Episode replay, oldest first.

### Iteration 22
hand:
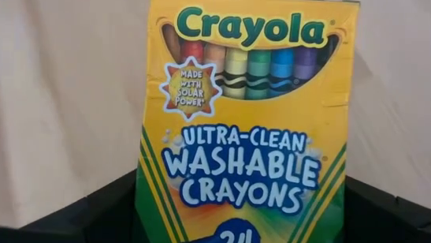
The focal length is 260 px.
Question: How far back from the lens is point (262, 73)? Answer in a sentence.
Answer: That's 8.2 cm.


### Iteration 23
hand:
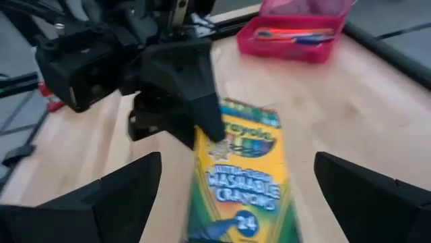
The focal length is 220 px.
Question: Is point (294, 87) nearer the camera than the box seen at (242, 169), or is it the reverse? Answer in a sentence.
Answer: The closer one is the box seen at (242, 169).


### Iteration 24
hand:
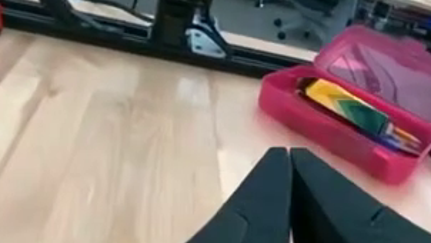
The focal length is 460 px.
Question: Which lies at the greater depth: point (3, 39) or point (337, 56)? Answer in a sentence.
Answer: The more distant is point (337, 56).

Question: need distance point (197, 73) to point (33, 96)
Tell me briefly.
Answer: roughly 23.0 cm

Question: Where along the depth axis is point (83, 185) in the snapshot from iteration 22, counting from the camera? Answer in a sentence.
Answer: I'd say 15.4 cm.


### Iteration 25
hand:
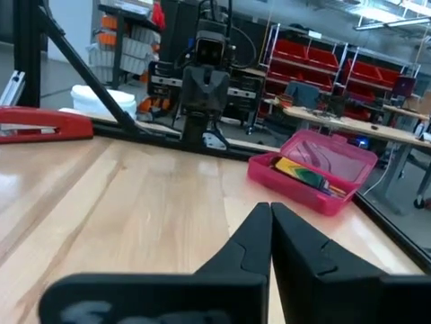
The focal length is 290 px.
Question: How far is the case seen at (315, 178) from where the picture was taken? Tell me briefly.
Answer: Close to 57.5 cm.

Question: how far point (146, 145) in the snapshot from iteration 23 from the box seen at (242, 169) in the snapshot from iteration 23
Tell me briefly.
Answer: Around 27.3 cm.

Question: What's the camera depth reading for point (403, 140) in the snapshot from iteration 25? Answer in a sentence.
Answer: It's 253.1 cm away.

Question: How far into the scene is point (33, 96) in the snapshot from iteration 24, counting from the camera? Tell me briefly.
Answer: Roughly 49.7 cm.

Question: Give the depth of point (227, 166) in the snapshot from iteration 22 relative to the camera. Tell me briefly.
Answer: 8.0 cm from the camera.

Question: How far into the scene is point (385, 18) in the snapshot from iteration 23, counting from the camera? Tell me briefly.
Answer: Estimated at 210.8 cm.

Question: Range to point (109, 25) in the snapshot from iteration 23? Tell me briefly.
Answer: 17.2 cm from the camera.

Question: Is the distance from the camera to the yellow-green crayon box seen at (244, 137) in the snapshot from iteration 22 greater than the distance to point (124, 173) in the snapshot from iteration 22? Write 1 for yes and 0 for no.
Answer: 0

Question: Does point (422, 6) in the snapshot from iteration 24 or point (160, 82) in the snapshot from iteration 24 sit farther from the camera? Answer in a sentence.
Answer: Point (422, 6) in the snapshot from iteration 24, it's more distant.

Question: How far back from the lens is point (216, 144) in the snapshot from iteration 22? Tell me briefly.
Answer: Maybe 8.1 cm.

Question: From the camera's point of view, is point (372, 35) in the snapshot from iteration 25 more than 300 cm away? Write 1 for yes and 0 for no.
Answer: 1

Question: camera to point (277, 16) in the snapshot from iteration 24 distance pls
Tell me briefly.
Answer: Somewhere near 371.5 cm.

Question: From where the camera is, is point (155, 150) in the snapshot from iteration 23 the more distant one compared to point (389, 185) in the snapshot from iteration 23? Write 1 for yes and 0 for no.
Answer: 1

